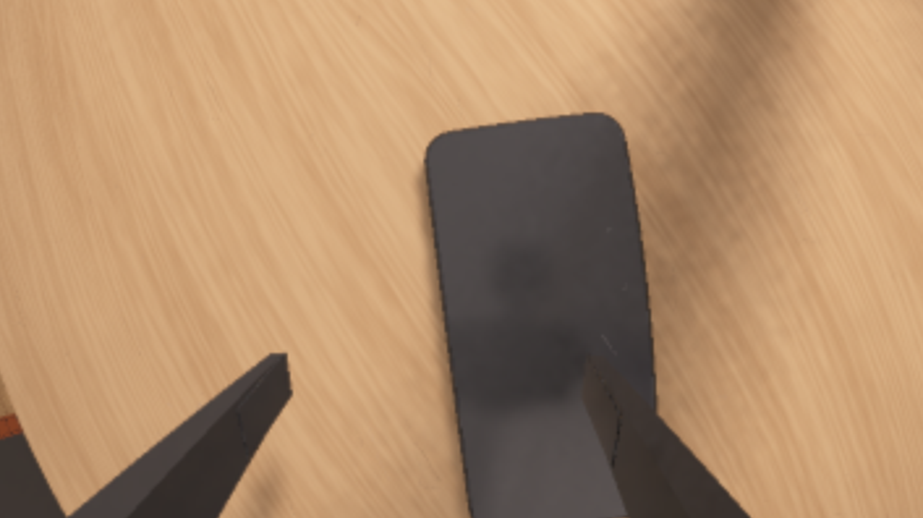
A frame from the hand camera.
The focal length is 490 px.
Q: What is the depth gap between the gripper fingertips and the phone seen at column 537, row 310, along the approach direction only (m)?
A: The phone seen at column 537, row 310: 0.034 m.
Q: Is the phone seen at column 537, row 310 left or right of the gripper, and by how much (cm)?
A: 3.4 cm to the right, approximately.
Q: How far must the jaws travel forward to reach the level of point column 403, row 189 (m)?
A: Around 0.058 m forward.
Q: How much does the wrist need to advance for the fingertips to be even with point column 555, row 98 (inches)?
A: 2.4 in or so.
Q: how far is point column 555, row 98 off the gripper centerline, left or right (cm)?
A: Estimate: 4.3 cm to the right.
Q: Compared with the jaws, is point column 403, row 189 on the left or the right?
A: Left, that's it.
